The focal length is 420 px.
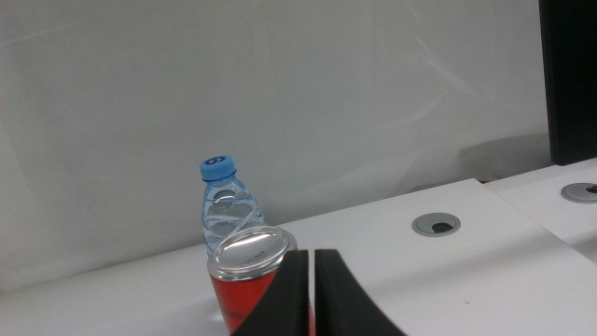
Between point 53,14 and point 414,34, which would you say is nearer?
point 53,14

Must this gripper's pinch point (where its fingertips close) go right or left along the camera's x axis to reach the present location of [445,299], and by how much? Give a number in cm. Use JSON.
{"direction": "right", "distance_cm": 13.1}

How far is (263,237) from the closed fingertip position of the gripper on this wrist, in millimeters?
184

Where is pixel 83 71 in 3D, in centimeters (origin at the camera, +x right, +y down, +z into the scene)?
(-26.1, -11.8, 51.6)

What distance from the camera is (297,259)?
0.108m

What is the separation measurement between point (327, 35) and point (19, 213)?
46.3 centimetres

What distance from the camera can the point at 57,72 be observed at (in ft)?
1.676

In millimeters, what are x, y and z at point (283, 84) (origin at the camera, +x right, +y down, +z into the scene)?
(-21, -112, 563)

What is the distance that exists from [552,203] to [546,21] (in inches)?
10.62

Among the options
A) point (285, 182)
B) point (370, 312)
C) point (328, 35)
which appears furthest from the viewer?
point (285, 182)

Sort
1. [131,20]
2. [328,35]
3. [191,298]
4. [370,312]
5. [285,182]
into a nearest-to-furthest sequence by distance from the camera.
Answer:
[370,312]
[191,298]
[131,20]
[328,35]
[285,182]

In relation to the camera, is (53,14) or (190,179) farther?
(190,179)

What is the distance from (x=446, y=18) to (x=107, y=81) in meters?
0.456

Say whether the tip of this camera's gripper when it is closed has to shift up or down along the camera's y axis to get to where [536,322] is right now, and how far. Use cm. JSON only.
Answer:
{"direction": "down", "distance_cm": 9.6}

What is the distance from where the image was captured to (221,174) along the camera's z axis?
1.240 ft

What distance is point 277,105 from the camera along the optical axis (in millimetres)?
570

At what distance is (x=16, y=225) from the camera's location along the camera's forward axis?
55.3cm

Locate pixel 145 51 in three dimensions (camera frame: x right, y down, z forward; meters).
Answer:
(-0.188, -0.143, 0.522)

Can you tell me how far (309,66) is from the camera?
0.563m

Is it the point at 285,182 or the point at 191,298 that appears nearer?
the point at 191,298

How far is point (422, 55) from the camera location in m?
0.595

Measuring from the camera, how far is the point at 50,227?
0.563m

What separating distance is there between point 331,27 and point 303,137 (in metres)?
0.150

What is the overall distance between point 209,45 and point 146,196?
8.64 inches

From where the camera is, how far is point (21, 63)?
19.69 inches

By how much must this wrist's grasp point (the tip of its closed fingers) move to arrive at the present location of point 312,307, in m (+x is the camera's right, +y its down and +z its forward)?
(0.003, 0.058, 0.154)

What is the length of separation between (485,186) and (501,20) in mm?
239
